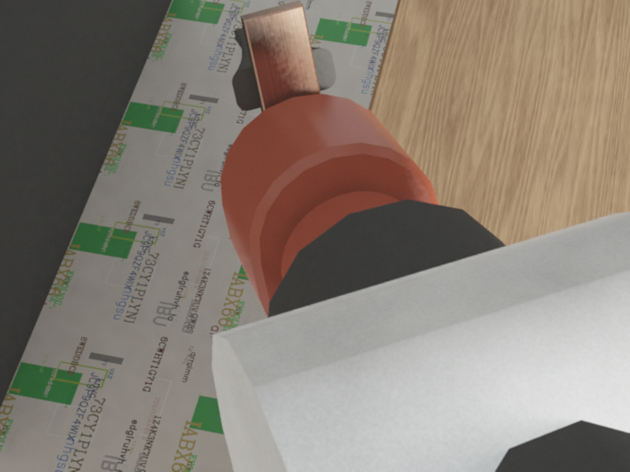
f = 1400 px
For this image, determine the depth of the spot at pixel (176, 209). 1.570 m.
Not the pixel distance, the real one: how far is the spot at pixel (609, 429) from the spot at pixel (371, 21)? 1.512 m.
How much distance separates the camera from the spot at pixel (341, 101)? 0.441 m.
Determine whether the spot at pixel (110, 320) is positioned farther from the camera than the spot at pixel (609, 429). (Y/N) Y.
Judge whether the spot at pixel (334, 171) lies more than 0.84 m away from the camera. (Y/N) N.
